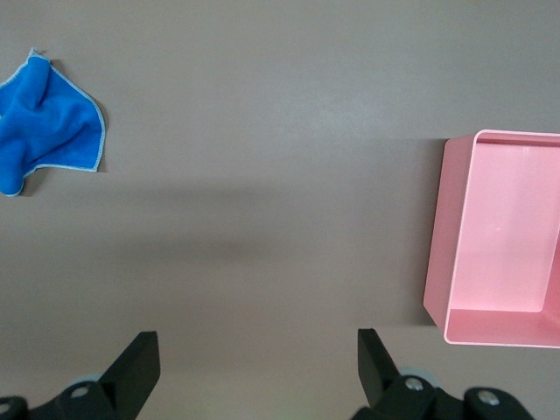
[INFO] camera depth of the point at 242,207 (centimetres): 57.5
[INFO] nearer to lens (the point at 138,73 / the point at 127,335): point at 138,73
[INFO] distance from the point at 354,297 to the point at 185,169 (centimetres): 37.1
[INFO] est. distance the point at 242,207 to the point at 423,254 (centimetres): 32.7
[INFO] the point at 185,169 distance to camera (centimetres): 56.2
[INFO] the point at 423,254 depth value (centimetres): 59.3
[INFO] lens-to-point at 514,192 distance (centimetres): 57.2
